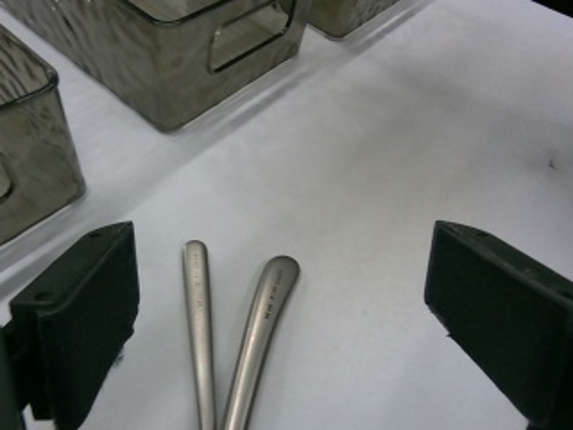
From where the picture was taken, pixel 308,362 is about 19cm away.
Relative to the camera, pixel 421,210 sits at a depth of 26cm.
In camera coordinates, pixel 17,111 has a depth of 14cm.
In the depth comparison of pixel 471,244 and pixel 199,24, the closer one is pixel 471,244.
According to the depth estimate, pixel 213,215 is 22cm from the camera.
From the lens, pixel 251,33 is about 32cm away.
